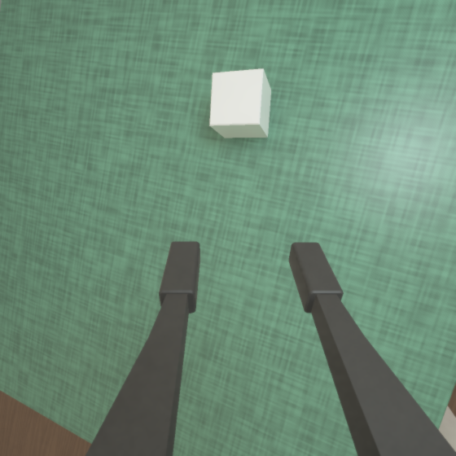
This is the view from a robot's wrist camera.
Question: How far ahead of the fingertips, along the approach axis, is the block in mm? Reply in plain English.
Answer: 251 millimeters ahead.

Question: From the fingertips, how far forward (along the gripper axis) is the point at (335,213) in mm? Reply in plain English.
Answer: 209 millimeters in the pointing direction.

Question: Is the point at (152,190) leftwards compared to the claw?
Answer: Yes

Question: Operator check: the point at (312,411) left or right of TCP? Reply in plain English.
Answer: Right, no doubt.

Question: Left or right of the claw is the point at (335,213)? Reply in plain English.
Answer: Right, as far as I can tell.

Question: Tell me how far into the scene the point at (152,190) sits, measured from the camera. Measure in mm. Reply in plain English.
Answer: Close to 414 millimeters.

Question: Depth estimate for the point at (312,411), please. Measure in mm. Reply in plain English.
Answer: Estimated at 362 millimeters.

